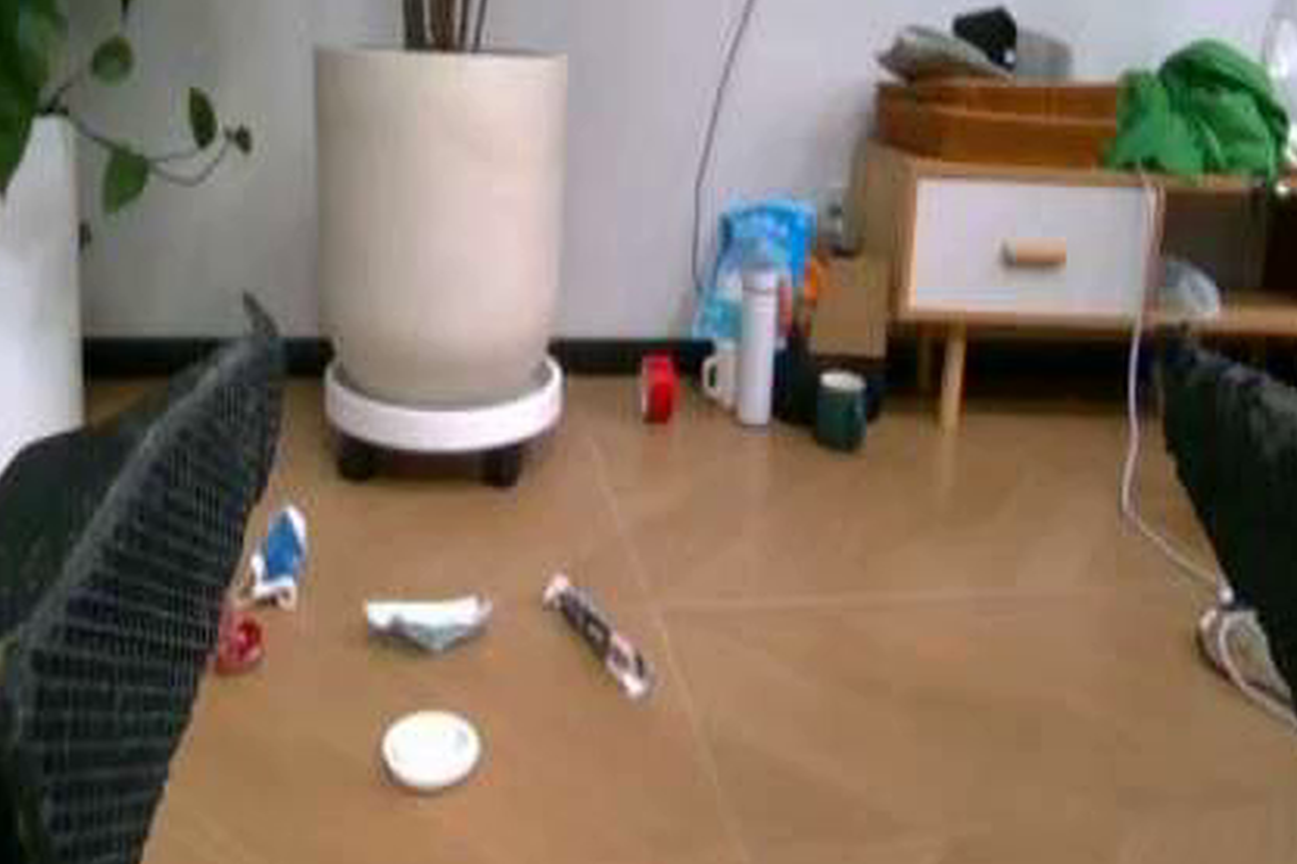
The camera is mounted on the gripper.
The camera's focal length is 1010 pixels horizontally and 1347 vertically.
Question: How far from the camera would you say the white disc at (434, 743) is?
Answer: 101.2 cm.

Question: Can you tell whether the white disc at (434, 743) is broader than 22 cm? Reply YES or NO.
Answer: NO.

